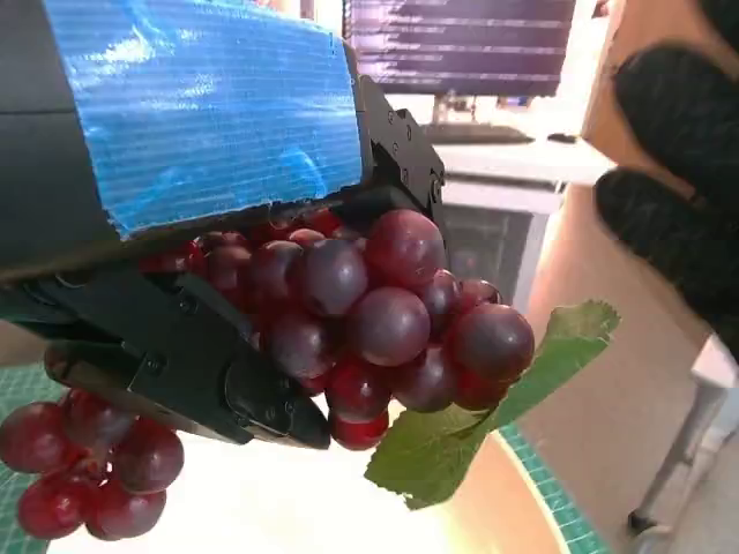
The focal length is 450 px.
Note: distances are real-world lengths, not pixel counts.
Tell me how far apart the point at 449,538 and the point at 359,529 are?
0.053 m

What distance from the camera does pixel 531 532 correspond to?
0.768 ft

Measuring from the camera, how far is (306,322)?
0.117 metres

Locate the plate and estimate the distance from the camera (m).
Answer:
(348, 508), 0.281 m

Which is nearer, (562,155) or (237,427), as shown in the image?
(237,427)

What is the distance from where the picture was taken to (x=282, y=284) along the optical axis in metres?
0.119

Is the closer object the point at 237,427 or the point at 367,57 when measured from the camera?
the point at 237,427

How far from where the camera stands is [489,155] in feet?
3.826

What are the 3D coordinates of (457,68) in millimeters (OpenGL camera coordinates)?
(255, 599, -1276)

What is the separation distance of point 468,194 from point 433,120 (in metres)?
0.348

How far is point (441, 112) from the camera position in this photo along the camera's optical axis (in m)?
1.415

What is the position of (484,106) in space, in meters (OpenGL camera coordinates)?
(0.363, 0.540, -1.406)

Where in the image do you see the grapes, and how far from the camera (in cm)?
[370,317], 11.0 cm

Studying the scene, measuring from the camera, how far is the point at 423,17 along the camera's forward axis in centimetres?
121.7

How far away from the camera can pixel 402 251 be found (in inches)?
4.38

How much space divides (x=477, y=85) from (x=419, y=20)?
0.240 m

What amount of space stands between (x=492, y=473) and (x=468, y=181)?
1.046m

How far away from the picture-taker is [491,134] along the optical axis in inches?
53.46

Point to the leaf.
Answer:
[508, 398]

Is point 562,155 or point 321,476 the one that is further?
point 562,155
